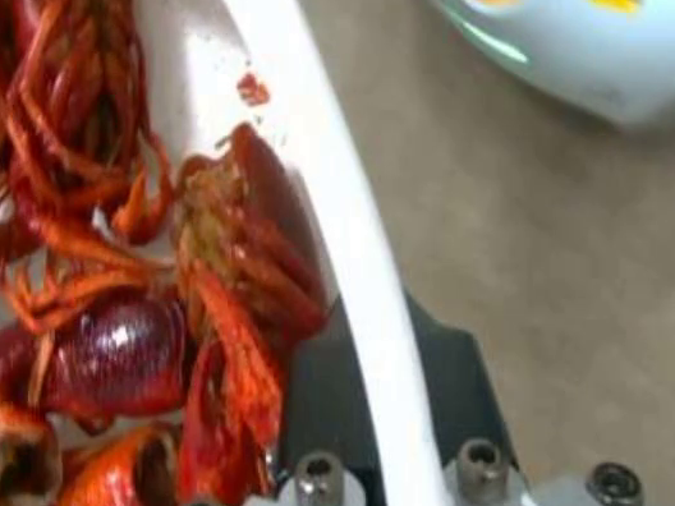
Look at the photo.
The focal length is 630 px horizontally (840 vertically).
The point at (670, 155) sits 69.9 centimetres from the camera.
Measured point to point, the point at (496, 5) and the point at (653, 266) are 31.7 centimetres apart.
Straight-line distance, the point at (670, 155) to the point at (400, 179): 31.9 centimetres.
Measured point to point, the point at (662, 33) and the point at (563, 229) are 27.0 centimetres apart.
